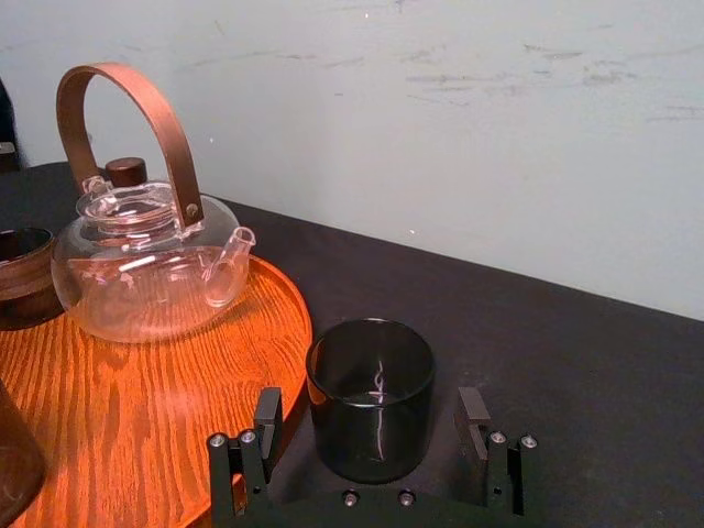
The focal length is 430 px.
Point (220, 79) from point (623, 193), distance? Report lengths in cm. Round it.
44 cm
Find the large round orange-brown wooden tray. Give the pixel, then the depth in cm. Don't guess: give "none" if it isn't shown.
(132, 424), 26 cm
